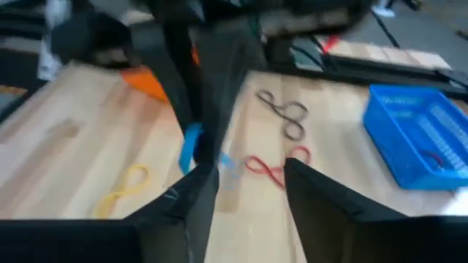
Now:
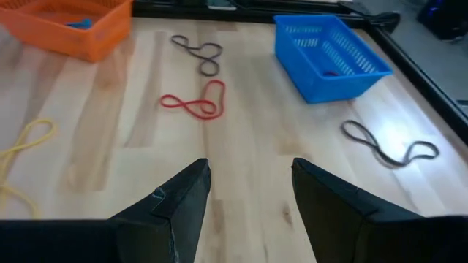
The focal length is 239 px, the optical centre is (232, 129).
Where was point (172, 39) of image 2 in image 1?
[258, 94]
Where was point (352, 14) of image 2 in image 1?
[452, 84]
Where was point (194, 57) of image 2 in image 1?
[279, 116]
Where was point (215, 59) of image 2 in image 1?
[300, 122]
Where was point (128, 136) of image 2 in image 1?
hidden
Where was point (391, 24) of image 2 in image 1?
out of view
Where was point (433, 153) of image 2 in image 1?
out of view
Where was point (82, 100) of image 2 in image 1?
[174, 150]
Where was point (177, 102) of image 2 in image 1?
[262, 167]
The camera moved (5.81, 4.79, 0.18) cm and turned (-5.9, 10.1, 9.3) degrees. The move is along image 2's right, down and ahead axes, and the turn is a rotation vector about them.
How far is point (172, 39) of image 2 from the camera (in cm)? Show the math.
Same point in image 1: (258, 94)
Lens distortion: small
With the camera's turn undone = (258, 94) rotated by (5.9, -10.1, -9.3) degrees = (208, 68)
Disparity in x = 208 − 172 = 36 px
Pixels from centre = 208 − 232 = -24 px
Depth = (focal length × move right − pixels from centre × move ahead) ÷ disparity = (239 × 5.81 − (-24) × 0.18) ÷ 36 = (1388.59 − (-4.32)) ÷ 36 = 1392.91 ÷ 36 = 38.7 cm
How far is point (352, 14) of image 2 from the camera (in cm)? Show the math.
Same point in image 1: (452, 84)
Lens distortion: small
With the camera's turn undone = (452, 84) rotated by (5.9, -10.1, -9.3) degrees = (379, 37)
Disparity in x = 379 − 352 = 27 px
Pixels from centre = 379 − 232 = 147 px
Depth = (focal length × move right − pixels from centre × move ahead) ÷ disparity = (239 × 5.81 − 147 × 0.18) ÷ 27 = (1388.59 − 26.46) ÷ 27 = 1362.13 ÷ 27 = 50.4 cm
